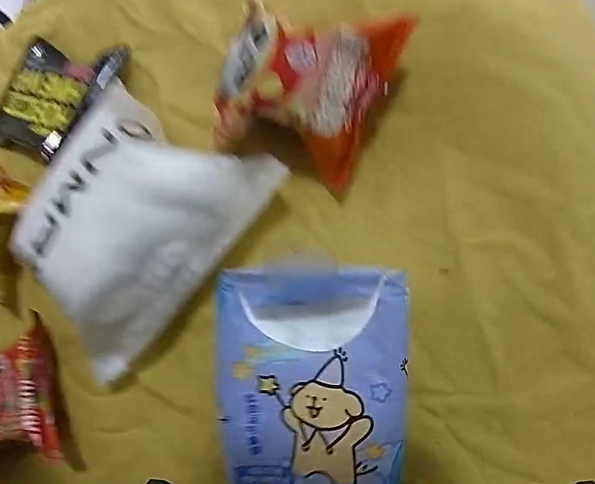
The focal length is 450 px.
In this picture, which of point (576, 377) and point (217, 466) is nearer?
point (576, 377)

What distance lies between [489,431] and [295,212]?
0.429 feet

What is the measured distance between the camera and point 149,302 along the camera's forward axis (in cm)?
18.9

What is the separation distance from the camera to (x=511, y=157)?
19.0cm

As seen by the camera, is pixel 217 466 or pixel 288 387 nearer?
pixel 288 387

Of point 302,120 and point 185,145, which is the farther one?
point 185,145

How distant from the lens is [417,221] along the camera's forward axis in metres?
0.20

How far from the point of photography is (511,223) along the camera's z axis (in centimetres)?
18.3

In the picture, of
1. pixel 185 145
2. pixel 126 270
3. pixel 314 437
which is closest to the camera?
pixel 314 437

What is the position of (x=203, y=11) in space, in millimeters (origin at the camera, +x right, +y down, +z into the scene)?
(-64, -149, 258)

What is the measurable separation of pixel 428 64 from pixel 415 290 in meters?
0.12

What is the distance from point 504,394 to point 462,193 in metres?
0.09

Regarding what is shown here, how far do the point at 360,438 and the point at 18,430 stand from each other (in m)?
0.19

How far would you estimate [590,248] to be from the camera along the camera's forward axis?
0.17 meters

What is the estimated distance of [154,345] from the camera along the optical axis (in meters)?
0.21

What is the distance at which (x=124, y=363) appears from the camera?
20.1 centimetres

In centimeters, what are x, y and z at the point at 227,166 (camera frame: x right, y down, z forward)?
(-2.9, -3.2, 18.7)

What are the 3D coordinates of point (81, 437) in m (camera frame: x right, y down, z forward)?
(-0.124, 0.098, 0.214)

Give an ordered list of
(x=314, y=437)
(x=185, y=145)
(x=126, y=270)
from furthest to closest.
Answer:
(x=185, y=145) > (x=126, y=270) > (x=314, y=437)

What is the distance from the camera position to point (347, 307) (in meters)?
0.15

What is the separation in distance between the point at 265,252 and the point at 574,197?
5.68 inches

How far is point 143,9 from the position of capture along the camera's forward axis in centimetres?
27.3

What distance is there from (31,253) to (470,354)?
20.7 cm
